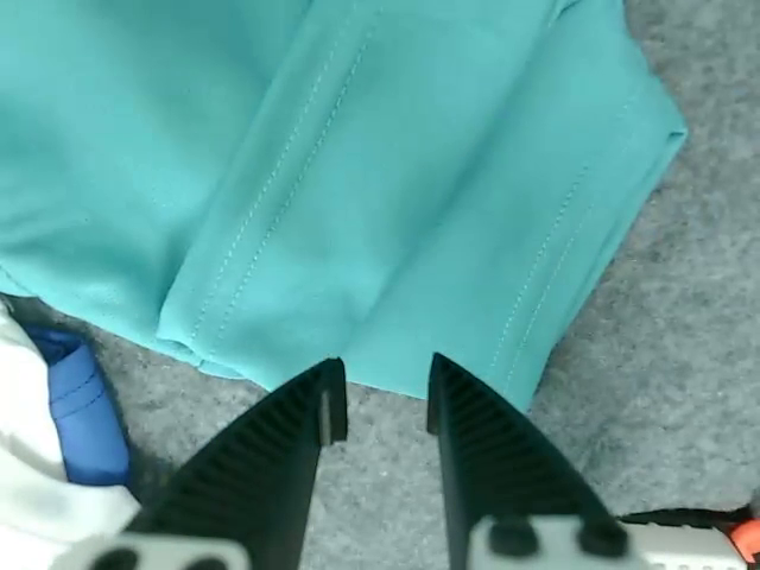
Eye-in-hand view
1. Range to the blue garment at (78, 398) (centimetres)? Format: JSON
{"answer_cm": 17.1}
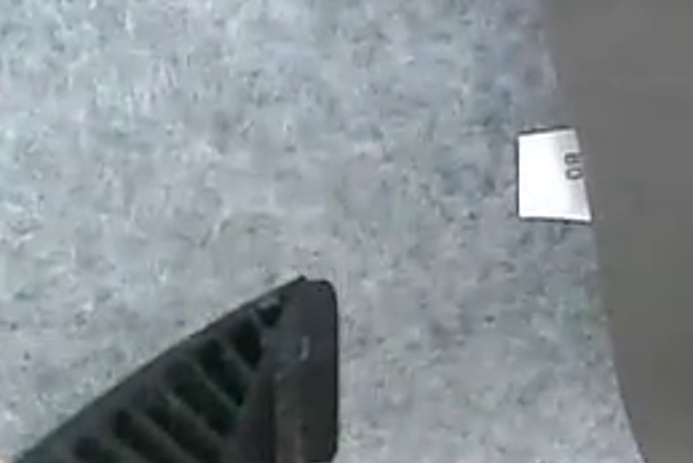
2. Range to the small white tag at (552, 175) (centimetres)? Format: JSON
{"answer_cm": 19.6}
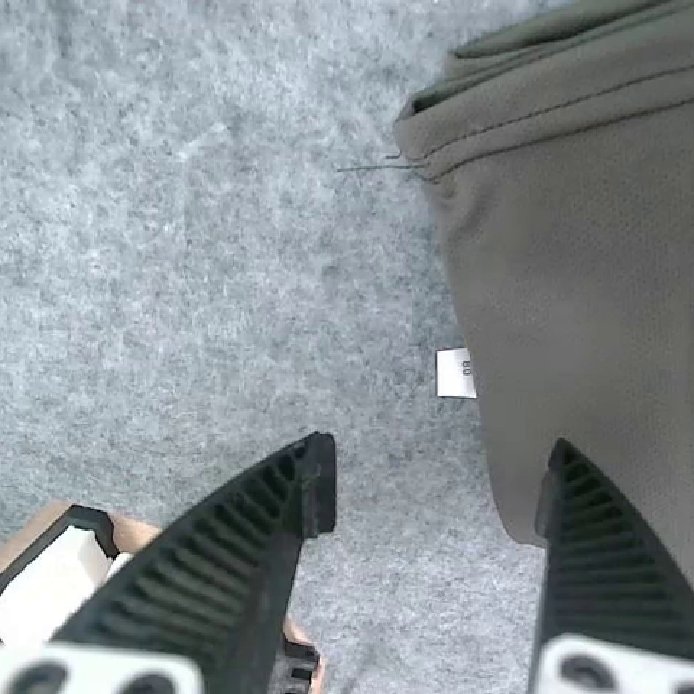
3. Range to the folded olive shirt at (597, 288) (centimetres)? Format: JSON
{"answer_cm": 17.0}
